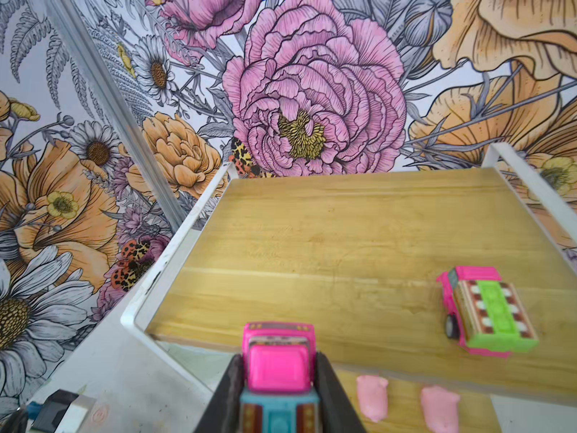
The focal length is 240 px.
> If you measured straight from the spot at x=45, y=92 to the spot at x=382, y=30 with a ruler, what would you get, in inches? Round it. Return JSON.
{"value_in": 26}
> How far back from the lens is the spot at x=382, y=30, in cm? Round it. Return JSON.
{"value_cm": 34}
